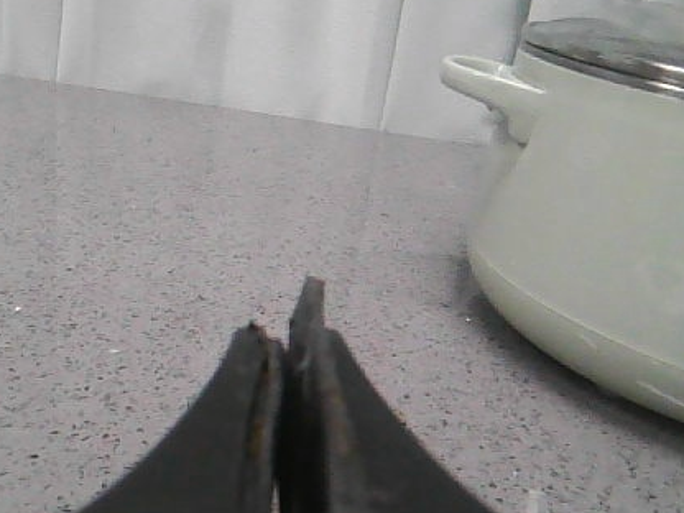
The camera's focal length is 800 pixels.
point x=346, y=250 depth (centimeters) = 46.5
point x=66, y=20 range from camera (centimeters) = 73.7
point x=232, y=505 distance to camera (centimeters) = 7.2
depth of point x=477, y=354 (centimeters) = 37.1
point x=173, y=502 depth (centimeters) = 7.2
point x=609, y=60 camera range (centimeters) = 31.7
